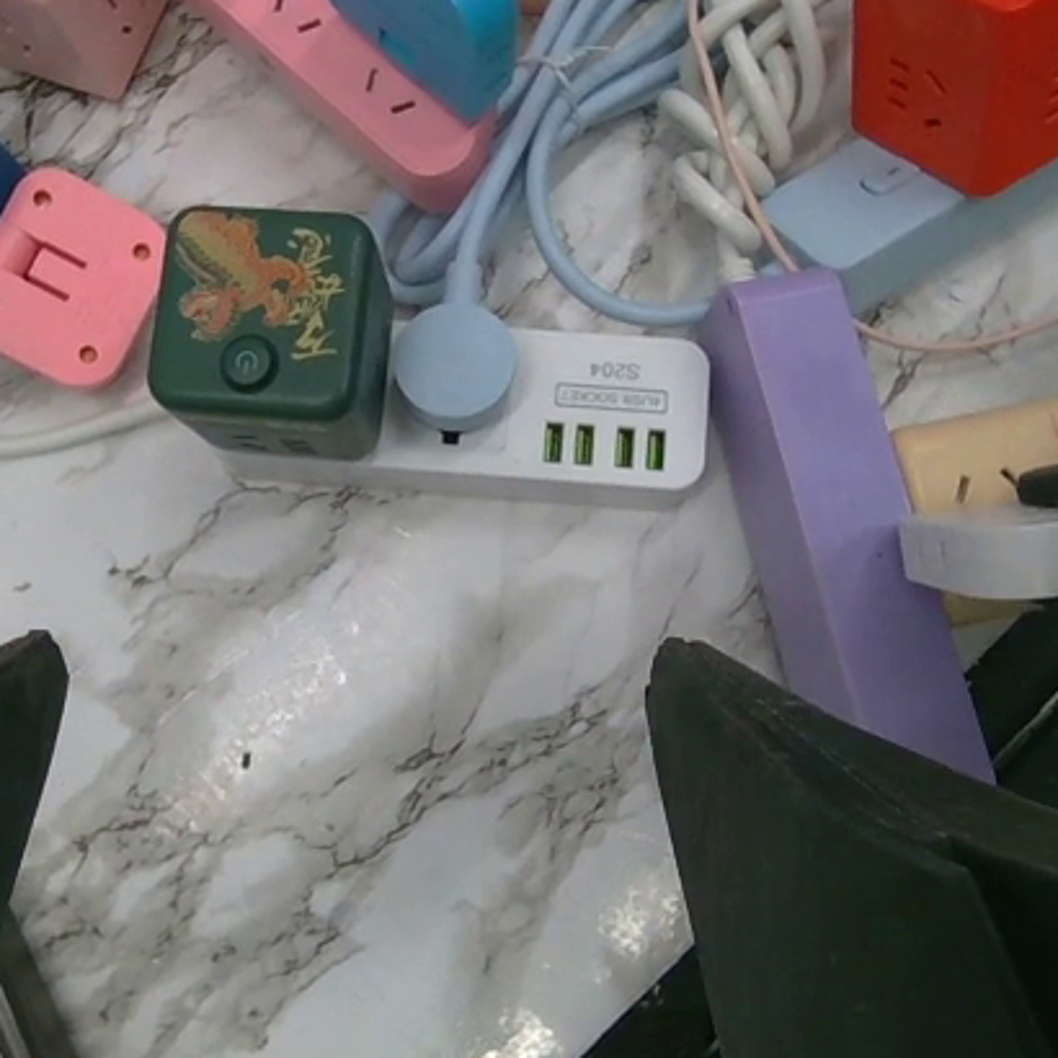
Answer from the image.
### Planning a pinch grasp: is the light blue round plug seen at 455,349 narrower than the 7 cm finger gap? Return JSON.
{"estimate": true}

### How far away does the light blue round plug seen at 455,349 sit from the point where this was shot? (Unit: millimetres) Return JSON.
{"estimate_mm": 300}

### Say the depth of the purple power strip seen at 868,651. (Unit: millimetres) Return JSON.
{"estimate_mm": 270}

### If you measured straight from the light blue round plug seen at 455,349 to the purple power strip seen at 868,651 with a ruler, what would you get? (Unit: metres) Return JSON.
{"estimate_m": 0.142}

